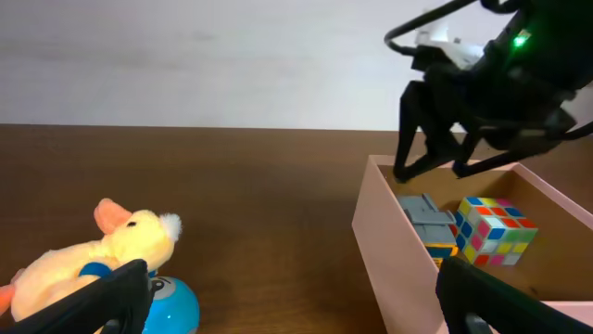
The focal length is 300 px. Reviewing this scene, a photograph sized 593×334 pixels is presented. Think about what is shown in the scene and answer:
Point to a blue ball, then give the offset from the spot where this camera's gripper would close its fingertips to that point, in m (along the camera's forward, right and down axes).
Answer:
[171, 306], offset (0.114, -0.087, 0.063)

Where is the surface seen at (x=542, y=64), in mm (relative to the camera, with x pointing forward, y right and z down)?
(182, 150, -63)

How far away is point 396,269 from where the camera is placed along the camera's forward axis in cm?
26.3

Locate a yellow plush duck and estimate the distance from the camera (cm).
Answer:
[103, 255], 22.3 cm

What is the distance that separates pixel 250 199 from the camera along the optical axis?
0.419 m

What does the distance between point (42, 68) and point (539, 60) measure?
0.680 metres

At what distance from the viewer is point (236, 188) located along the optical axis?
1.429 ft

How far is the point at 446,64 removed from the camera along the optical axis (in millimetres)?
231

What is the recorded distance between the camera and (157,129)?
1.892 feet

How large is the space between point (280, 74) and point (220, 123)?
154 millimetres

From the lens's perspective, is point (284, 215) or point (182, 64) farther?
point (182, 64)

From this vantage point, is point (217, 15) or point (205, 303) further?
point (217, 15)

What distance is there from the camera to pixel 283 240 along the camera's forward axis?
0.355 metres

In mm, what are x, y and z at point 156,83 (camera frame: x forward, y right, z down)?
(552, -261, -155)

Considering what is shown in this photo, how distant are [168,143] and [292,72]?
0.266 m

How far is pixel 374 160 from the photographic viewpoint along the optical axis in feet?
1.089

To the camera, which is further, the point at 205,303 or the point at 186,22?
the point at 186,22

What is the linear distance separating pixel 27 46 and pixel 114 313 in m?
0.624

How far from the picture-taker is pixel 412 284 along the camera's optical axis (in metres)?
0.236
